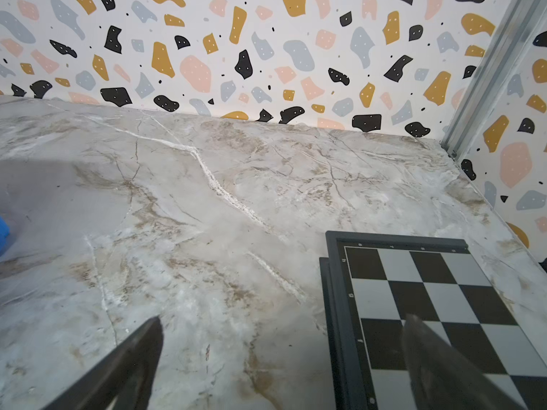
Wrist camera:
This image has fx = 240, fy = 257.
From the end effector fingertips to the chessboard at column 388, row 276 it is 4.8in.
